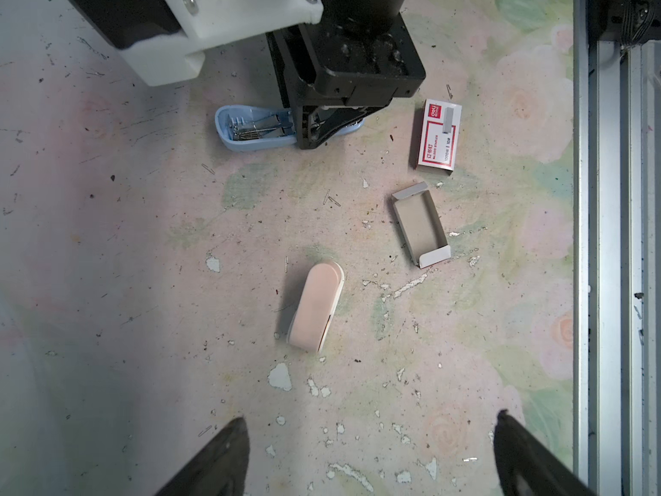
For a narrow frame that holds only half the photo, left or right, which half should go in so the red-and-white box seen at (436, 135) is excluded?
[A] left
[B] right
A

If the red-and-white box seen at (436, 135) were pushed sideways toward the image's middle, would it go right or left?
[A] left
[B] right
A

